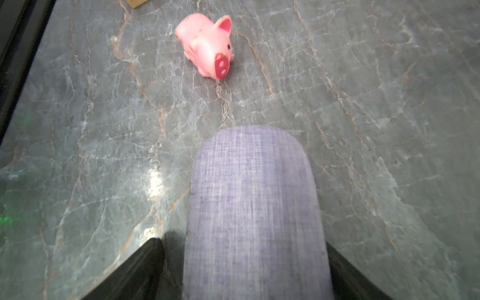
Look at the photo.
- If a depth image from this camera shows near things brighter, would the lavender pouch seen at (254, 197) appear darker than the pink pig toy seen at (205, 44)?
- no
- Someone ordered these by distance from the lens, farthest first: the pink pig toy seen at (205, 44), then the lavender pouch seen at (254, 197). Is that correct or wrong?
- correct
